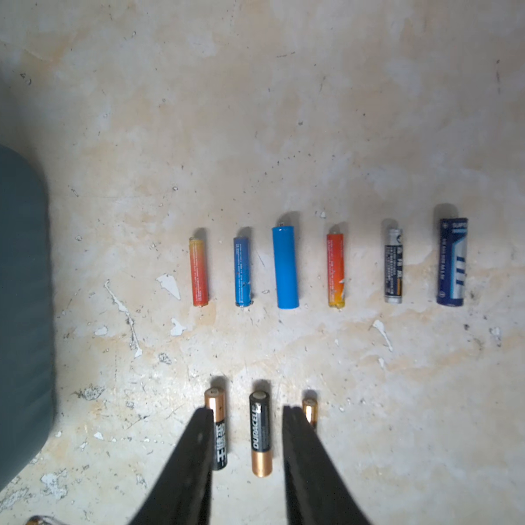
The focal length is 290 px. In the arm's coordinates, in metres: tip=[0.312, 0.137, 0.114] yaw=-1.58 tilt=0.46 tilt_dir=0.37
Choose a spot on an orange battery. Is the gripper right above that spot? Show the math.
Orange battery: pixel (195, 243)
Spot straight below the gripper: (263, 332)
Offset right in the picture ~ -0.045 m
Offset up in the picture ~ 0.056 m
Picture right, in the arm's axes = (cos(yaw), sin(yaw)) = (cos(-1.58), sin(-1.58)) = (-0.009, -1.000)
Picture up, in the arm's axes = (-sin(yaw), cos(yaw)) = (1.000, -0.009)
Move = offset right * picture right + offset up * picture up = -0.045 * (-0.009, -1.000) + 0.056 * (1.000, -0.009) = (0.056, 0.044) m
Target = tip + move = (0.312, 0.137) + (0.056, 0.044) = (0.368, 0.181) m
Distance to move = sqrt(0.056**2 + 0.044**2) = 0.071 m
Lined up (within 0.02 m)? 0.071 >= 0.02, so no
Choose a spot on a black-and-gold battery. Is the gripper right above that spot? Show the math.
Black-and-gold battery: pixel (215, 396)
Spot straight below the gripper: (263, 332)
Offset right in the picture ~ -0.030 m
Offset up in the picture ~ -0.039 m
Picture right, in the arm's axes = (cos(yaw), sin(yaw)) = (cos(-1.58), sin(-1.58)) = (-0.009, -1.000)
Picture up, in the arm's axes = (-sin(yaw), cos(yaw)) = (1.000, -0.009)
Move = offset right * picture right + offset up * picture up = -0.030 * (-0.009, -1.000) + (-0.039) * (1.000, -0.009) = (-0.039, 0.030) m
Target = tip + move = (0.312, 0.137) + (-0.039, 0.030) = (0.273, 0.167) m
Distance to move = sqrt((-0.039)**2 + 0.030**2) = 0.049 m
Lined up (within 0.02 m)? 0.049 >= 0.02, so no
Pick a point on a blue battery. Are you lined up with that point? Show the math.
Blue battery: pixel (452, 226)
Spot straight below the gripper: (263, 332)
Offset right in the picture ~ 0.106 m
Offset up in the picture ~ 0.065 m
Picture right, in the arm's axes = (cos(yaw), sin(yaw)) = (cos(-1.58), sin(-1.58)) = (-0.009, -1.000)
Picture up, in the arm's axes = (-sin(yaw), cos(yaw)) = (1.000, -0.009)
Move = offset right * picture right + offset up * picture up = 0.106 * (-0.009, -1.000) + 0.065 * (1.000, -0.009) = (0.064, -0.107) m
Target = tip + move = (0.312, 0.137) + (0.064, -0.107) = (0.376, 0.030) m
Distance to move = sqrt(0.064**2 + (-0.107)**2) = 0.125 m
Lined up (within 0.02 m)? 0.125 >= 0.02, so no
